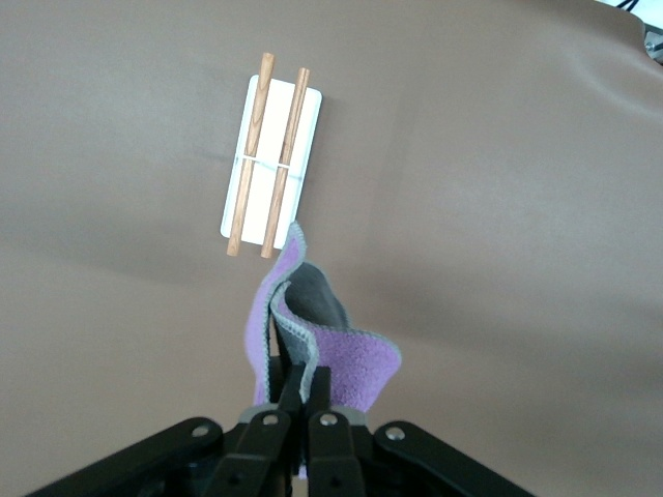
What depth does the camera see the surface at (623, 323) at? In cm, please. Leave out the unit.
68.2
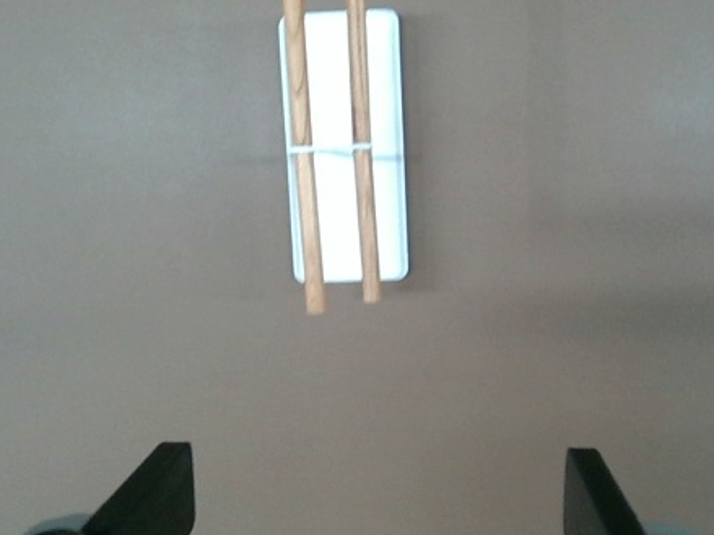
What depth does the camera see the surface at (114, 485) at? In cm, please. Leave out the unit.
65.8
